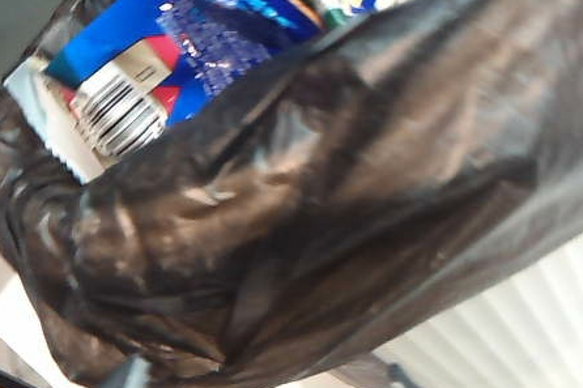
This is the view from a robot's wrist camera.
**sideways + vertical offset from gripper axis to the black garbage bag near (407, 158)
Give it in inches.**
Right: 1.0 in, up: 0.9 in.

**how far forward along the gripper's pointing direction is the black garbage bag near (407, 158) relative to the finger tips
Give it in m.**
0.027 m.

